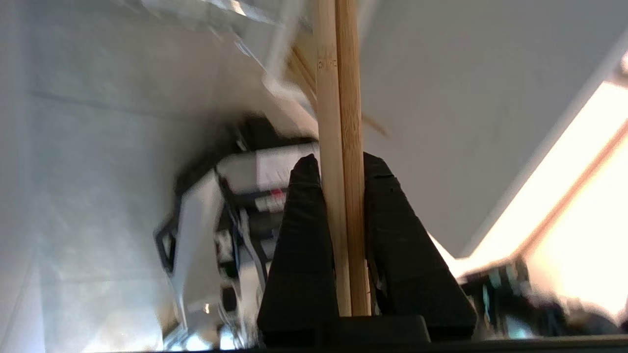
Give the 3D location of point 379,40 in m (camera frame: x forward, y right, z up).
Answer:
(0.300, 0.064, 0.133)

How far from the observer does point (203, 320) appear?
95.7 cm

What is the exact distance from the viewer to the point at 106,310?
1.138 meters

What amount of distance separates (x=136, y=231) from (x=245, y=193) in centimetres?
47.7

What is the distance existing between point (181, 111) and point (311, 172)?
2.717 feet

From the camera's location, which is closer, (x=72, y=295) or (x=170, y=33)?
(x=170, y=33)

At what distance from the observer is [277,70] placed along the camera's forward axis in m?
0.292

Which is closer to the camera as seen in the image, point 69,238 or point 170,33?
point 170,33

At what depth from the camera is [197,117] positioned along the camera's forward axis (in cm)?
87.1

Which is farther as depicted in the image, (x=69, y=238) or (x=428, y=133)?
(x=69, y=238)

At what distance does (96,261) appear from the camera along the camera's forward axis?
101.0cm

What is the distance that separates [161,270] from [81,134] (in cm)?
56.0

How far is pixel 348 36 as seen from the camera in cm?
9.7

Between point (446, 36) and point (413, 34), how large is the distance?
31 mm

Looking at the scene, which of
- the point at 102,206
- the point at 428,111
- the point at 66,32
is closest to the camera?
the point at 428,111

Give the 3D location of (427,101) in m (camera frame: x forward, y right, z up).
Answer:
(0.263, 0.096, 0.065)

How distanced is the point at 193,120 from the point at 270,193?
306 millimetres

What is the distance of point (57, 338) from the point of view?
1.126 meters

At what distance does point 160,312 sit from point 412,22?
4.519 ft

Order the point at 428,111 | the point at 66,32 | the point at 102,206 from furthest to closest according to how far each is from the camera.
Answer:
1. the point at 102,206
2. the point at 66,32
3. the point at 428,111

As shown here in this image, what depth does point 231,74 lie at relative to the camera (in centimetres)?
83.4

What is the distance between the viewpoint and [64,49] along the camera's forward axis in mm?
667

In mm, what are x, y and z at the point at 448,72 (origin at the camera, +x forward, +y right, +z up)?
(248, 108, 85)
